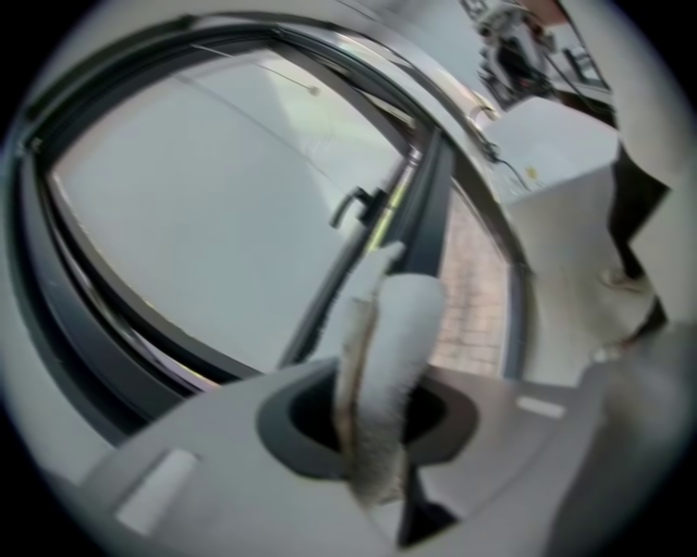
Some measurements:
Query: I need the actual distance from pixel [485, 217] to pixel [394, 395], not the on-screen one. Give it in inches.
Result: 34.5 inches or so.
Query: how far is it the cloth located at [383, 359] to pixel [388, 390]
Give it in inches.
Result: roughly 0.7 inches
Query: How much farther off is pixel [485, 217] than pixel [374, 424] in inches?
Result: 21.8 inches farther.
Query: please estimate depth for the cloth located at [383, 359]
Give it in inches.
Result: Looks like 2.9 inches.
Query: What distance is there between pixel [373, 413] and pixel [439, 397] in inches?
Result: The distance is about 1.4 inches.
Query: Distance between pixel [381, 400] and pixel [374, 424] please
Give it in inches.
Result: Around 0.7 inches, point to point.
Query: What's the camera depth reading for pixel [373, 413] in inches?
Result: It's about 2.8 inches away.
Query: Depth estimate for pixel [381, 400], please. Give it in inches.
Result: About 2.8 inches from the camera.
